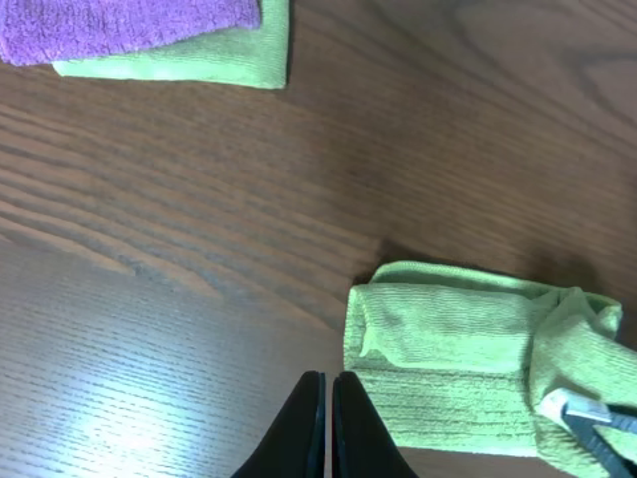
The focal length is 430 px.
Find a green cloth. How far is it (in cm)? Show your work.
Pixel: (470, 339)
Edges: (497, 454), (526, 281)
Apparent span = sqrt((526 - 497)^2 + (454 - 281)^2) = 175 px
Actual span: about 12.1 cm
Distance = focal length * actual span / apparent span = 430 * 12.1 / 175 = 29.7 cm
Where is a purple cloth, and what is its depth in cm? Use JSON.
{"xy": [48, 31], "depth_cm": 23.4}
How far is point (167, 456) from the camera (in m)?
0.275
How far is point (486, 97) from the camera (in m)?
0.321
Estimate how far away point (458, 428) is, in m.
0.281
